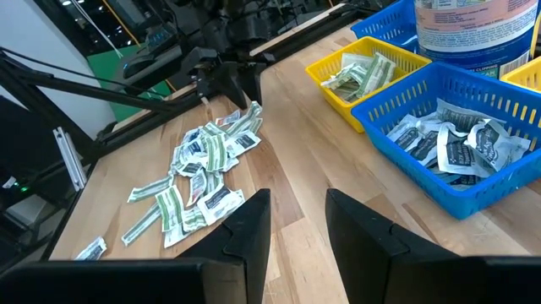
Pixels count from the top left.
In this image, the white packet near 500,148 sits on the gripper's right.
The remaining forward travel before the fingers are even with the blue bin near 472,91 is 17.5 centimeters.
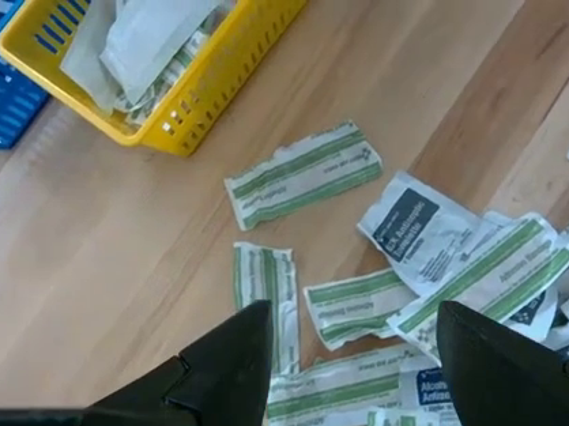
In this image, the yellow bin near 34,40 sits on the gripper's left.
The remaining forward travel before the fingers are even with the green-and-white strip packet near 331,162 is 14.5 centimeters.
